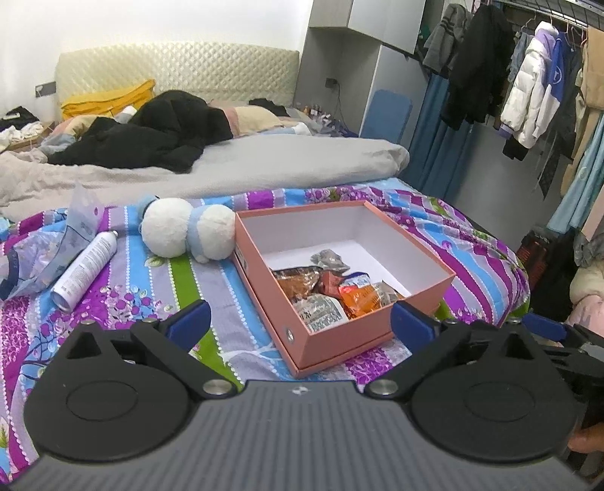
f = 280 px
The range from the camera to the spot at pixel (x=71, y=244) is 16.2 in.
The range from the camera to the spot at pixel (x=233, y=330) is 17.7 in.
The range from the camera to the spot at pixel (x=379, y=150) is 47.6 in.
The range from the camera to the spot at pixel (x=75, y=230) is 16.6 in.
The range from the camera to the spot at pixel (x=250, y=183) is 31.3 in.
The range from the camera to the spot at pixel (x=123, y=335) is 3.2 in.
